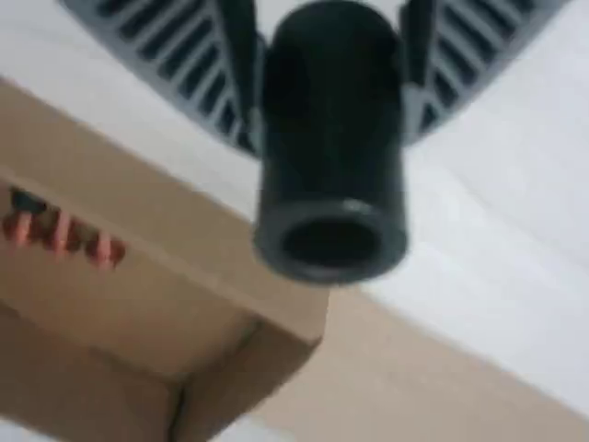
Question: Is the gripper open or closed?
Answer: Closed around an object.

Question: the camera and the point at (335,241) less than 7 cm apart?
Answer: no

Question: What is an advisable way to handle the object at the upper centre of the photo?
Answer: Grip it firmly by its curved sides.

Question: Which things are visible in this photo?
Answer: A hollow black cylinder, two ribbed gripper fingers, a brown box containing small copper-coloured items, and a pale surface are visible.

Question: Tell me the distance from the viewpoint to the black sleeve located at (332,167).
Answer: 8.5 cm

